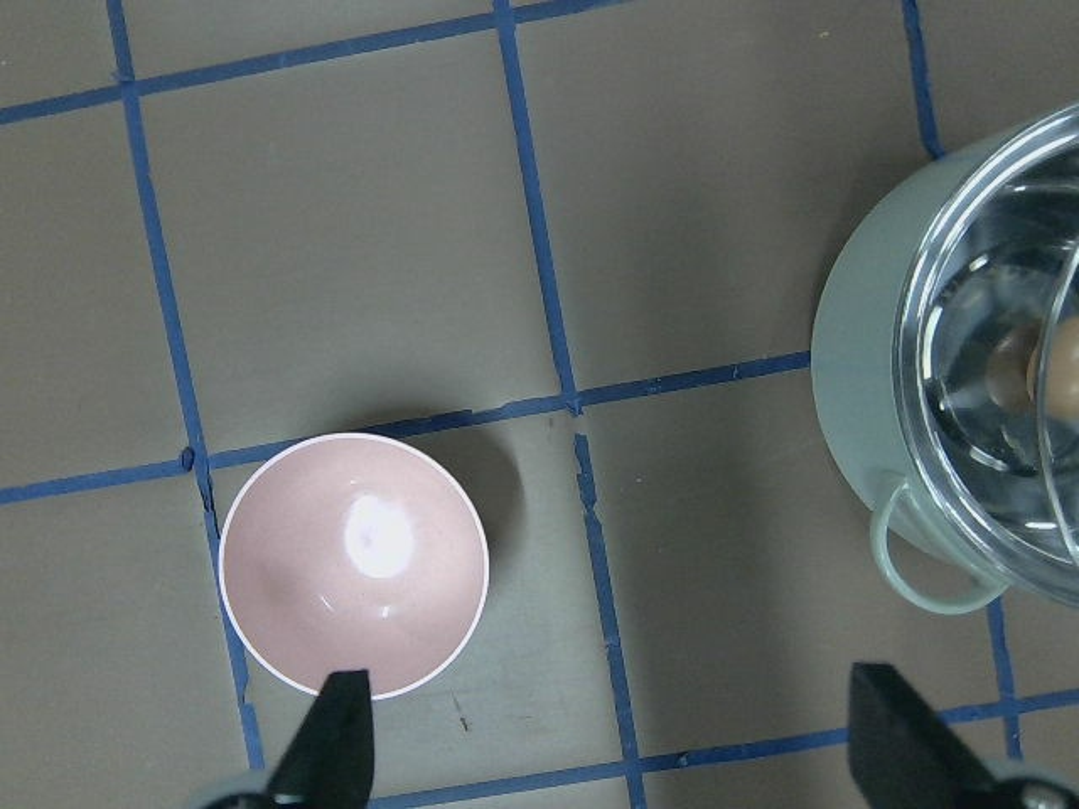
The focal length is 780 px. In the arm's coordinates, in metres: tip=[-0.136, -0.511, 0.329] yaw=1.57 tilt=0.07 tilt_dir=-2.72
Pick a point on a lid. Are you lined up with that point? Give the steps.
Lid: at (987, 327)
Going straight down, the gripper lands at: (580, 478)
Error right in the picture ≈ 0.219 m
Error up in the picture ≈ 0.088 m
Picture right, in the arm's axes = (cos(yaw), sin(yaw)) = (cos(1.57), sin(1.57)) = (0.001, 1.000)
Picture up, in the arm's axes = (-sin(yaw), cos(yaw)) = (-1.000, 0.001)
Move = error right × picture right + error up × picture up = 0.219 × (0.001, 1.000) + 0.088 × (-1.000, 0.001) = (-0.088, 0.219) m
Target = tip + move = (-0.136, -0.511) + (-0.088, 0.219) = (-0.224, -0.292) m
Length of the move = √((-0.088)² + 0.219²) = 0.236 m
Lined up (within 0.02 m)? 0.236 ≥ 0.02, so no
